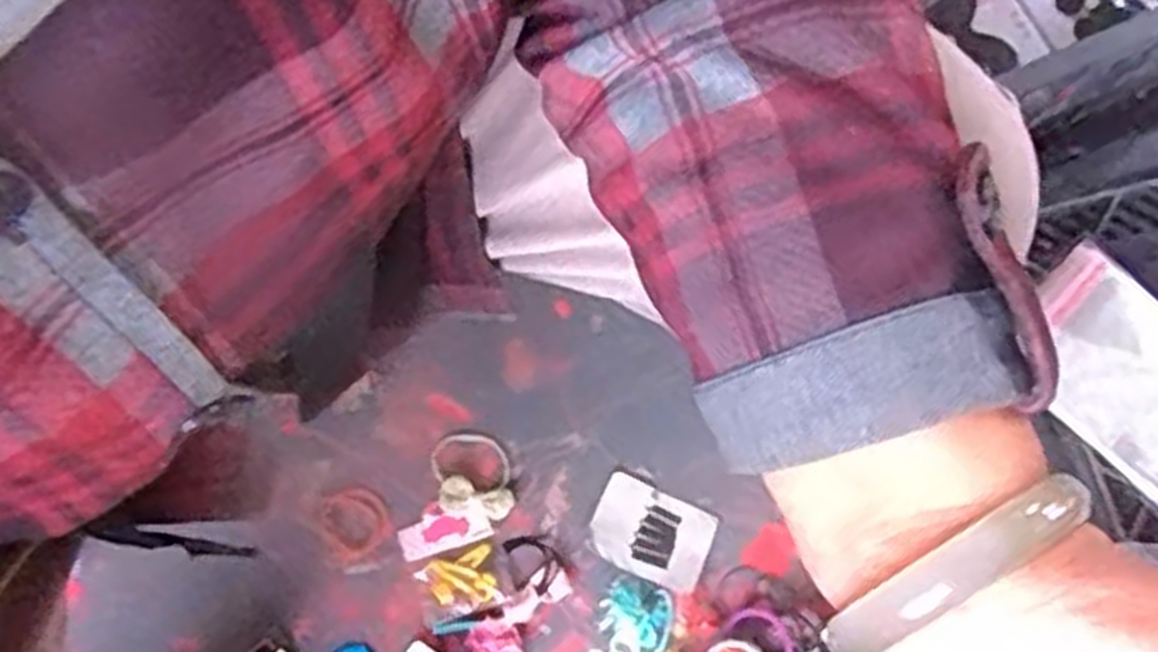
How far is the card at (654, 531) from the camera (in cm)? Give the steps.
Edge pixels: (596, 506), (706, 561)
True size ≈ 8.9 cm
Size in the image = √((706 - 596)² + (561 - 506)²) = 123 px
Focal length ≈ 1060 px
Depth = focal length × true size / size in the image = 1060 × 8.9 / 123 = 76.7 cm
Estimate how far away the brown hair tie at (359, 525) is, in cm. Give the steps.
Edge pixels: (340, 489), (369, 556)
True size ≈ 5.2 cm
Size in the image = √((369 - 340)² + (556 - 489)²) = 73 px
Depth = focal length × true size / size in the image = 1060 × 5.2 / 73 = 75.5 cm
